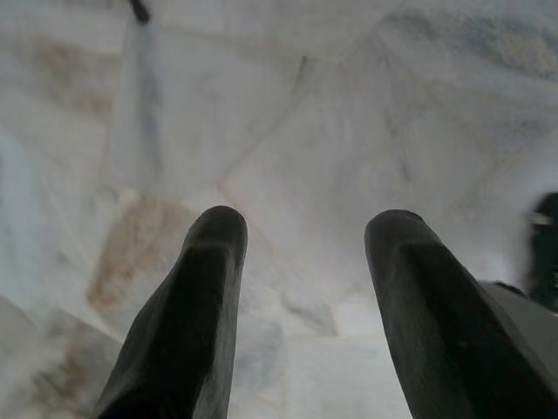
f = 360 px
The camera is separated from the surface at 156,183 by 671 mm.
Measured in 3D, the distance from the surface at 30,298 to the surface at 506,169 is 947 mm.
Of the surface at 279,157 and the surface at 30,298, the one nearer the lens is the surface at 279,157.
